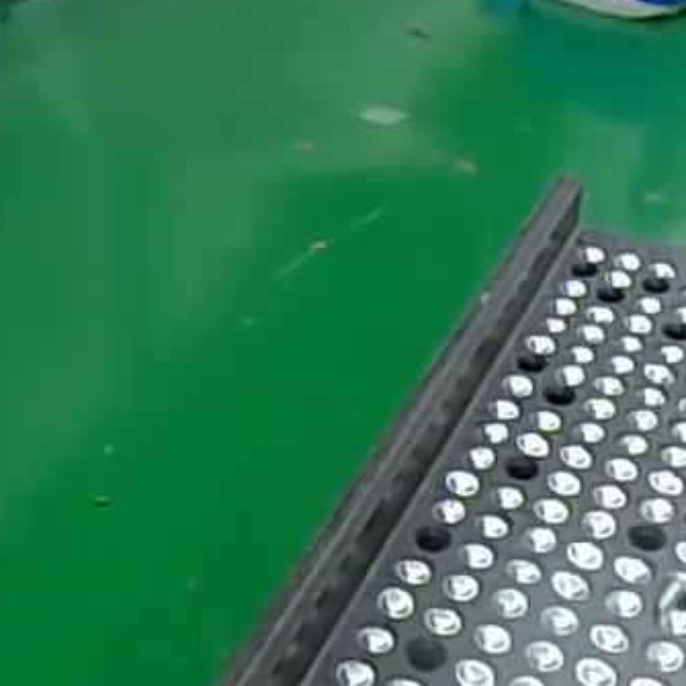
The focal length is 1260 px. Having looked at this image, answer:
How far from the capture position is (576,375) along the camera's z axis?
0.629 feet

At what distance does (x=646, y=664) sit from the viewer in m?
0.146

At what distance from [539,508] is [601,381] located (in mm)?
30

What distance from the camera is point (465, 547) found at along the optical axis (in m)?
0.161

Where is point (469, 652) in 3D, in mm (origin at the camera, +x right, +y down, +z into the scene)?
(14, 35, 147)

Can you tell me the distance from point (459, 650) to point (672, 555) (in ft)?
0.103

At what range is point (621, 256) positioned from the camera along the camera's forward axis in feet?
0.718

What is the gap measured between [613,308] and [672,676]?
0.075 meters

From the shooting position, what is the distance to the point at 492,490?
170 mm

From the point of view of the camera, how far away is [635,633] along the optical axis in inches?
5.91

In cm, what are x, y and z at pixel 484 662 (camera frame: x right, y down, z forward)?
(1.6, 3.6, 14.6)

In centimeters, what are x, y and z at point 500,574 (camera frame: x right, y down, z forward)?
(1.9, 2.8, 15.7)

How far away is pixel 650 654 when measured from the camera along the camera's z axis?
0.147m

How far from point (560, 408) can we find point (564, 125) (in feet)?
1.557

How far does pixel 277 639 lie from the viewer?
0.442ft

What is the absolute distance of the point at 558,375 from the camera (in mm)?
191

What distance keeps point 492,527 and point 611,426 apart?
2.8cm

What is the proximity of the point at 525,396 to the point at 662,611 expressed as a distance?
0.141 ft
